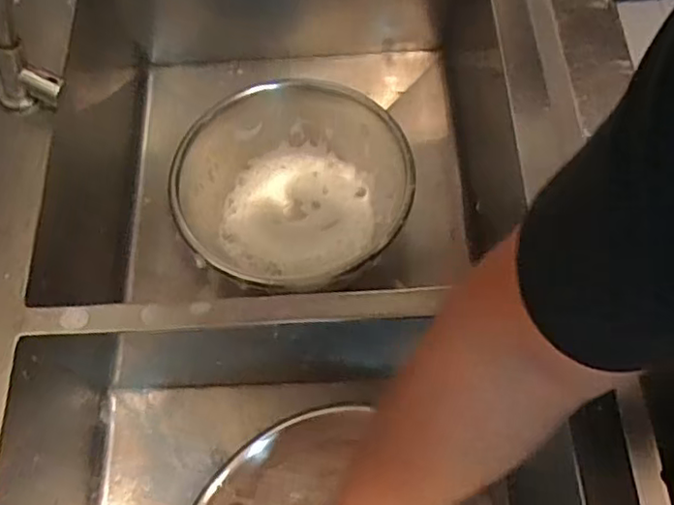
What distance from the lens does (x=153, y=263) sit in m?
0.79

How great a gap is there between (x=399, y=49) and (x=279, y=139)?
224 millimetres

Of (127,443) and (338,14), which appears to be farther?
(338,14)

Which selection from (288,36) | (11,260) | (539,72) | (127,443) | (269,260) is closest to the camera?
(11,260)

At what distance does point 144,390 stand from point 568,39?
56.5 cm

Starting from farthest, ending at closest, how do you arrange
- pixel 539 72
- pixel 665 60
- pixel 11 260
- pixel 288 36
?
1. pixel 288 36
2. pixel 539 72
3. pixel 11 260
4. pixel 665 60

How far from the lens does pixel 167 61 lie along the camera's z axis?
2.947 feet

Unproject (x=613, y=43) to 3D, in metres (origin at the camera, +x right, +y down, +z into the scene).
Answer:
(0.258, -0.196, 0.607)

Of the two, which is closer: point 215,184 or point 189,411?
point 189,411

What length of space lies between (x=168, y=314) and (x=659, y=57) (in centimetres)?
40.5

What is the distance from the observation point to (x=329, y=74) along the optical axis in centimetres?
93.1

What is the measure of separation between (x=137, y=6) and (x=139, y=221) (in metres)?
0.28

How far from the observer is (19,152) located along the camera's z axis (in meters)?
0.60

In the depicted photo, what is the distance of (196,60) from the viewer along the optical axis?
2.948 ft

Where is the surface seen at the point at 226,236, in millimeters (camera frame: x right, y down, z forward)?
(-139, -20, 794)

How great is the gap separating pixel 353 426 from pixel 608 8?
455 millimetres

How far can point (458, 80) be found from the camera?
889mm

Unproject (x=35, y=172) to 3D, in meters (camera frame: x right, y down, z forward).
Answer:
(-0.290, -0.077, 0.604)

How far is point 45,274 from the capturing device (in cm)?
66.8

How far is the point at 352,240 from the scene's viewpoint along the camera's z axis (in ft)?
2.53

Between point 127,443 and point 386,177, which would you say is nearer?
point 127,443

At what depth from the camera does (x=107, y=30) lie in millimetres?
830

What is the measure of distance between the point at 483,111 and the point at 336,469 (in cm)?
54.5
